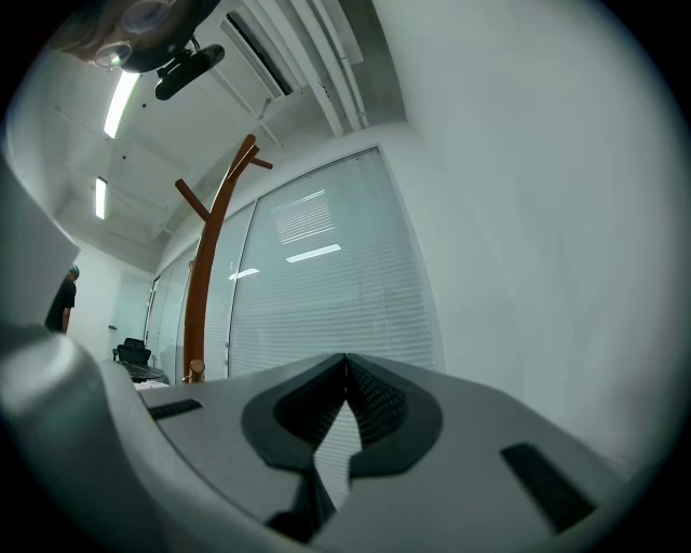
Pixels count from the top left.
Euclidean distance the surface at x=475, y=294 to the surface at x=441, y=324: 0.17 metres
viewer distance to the surface at x=213, y=207: 0.27 metres
line length the surface at x=451, y=245 to the surface at x=394, y=201: 0.36 metres
viewer distance to the surface at x=451, y=245: 0.58 metres
the surface at x=394, y=201 distance from viewpoint: 0.76 metres
the surface at x=344, y=210/the surface at x=482, y=181 farther from lens: the surface at x=344, y=210
